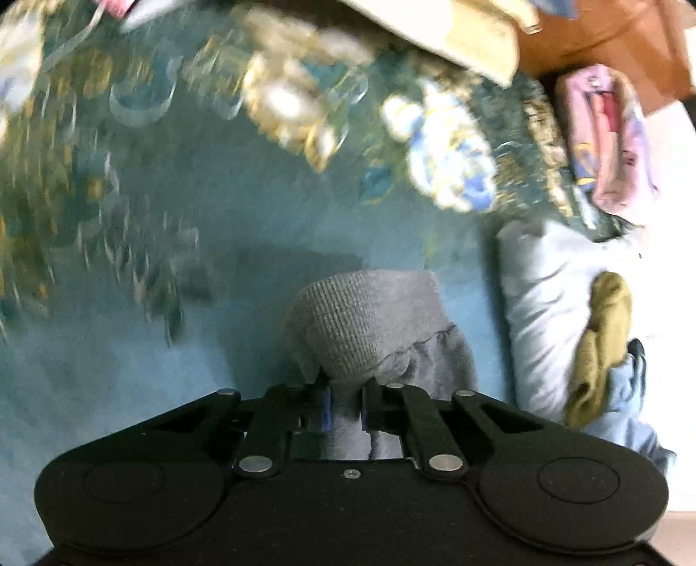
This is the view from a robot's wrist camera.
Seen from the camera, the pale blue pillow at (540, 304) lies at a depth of 31.4 centimeters.
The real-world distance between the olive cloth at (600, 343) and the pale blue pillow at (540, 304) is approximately 15.3 centimeters.
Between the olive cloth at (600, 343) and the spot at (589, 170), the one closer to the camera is the olive cloth at (600, 343).
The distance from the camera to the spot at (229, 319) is 20.4 centimeters.
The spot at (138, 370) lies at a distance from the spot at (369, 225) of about 21.5 centimeters.
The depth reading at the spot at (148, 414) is 16.3 centimeters.
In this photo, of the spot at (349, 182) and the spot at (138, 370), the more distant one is the spot at (349, 182).
